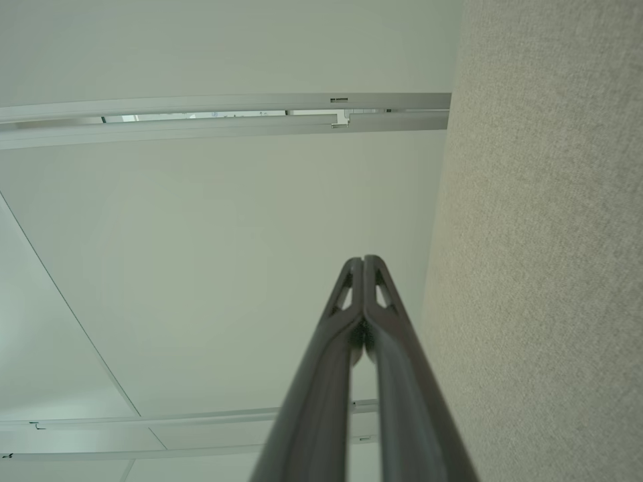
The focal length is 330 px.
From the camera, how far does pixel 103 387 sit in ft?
3.532

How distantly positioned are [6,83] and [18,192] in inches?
9.10

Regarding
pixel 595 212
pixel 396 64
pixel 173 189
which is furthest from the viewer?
pixel 173 189

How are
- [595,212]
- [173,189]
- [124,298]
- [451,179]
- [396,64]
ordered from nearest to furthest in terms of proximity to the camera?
[595,212]
[451,179]
[396,64]
[173,189]
[124,298]

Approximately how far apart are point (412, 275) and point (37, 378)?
46.37 inches

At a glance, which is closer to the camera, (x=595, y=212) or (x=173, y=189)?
(x=595, y=212)

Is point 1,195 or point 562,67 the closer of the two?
point 562,67

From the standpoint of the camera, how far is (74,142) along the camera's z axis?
705mm

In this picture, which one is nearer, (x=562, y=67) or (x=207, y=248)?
(x=562, y=67)

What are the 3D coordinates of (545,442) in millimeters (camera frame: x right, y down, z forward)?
(141, 128, 193)

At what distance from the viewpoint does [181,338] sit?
3.238 feet

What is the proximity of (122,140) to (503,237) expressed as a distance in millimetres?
745

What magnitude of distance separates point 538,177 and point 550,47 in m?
0.074

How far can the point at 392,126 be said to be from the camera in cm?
68.6

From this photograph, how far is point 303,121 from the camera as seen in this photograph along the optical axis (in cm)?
68.3

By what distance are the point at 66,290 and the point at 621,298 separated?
110.3 cm

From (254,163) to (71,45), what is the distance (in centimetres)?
38.3

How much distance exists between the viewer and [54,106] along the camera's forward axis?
66.9 cm

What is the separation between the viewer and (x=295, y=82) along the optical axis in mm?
654

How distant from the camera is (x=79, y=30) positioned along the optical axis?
0.608 meters

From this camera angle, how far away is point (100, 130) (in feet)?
2.255

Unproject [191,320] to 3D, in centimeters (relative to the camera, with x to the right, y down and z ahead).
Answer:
(-36.1, 22.4, 95.3)

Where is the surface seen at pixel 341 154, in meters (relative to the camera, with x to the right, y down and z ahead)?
(0.044, -0.188, 0.721)
